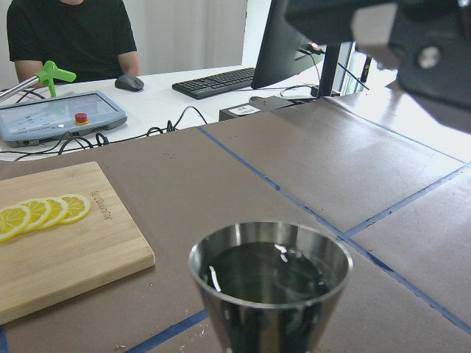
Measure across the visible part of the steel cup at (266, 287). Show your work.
Actual span ≈ 4.8 cm
Endpoints: (196, 287), (344, 287)
Apparent span = 344 − 196 = 148 px
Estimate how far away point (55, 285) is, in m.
0.344
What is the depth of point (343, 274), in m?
0.123
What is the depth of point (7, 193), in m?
0.458
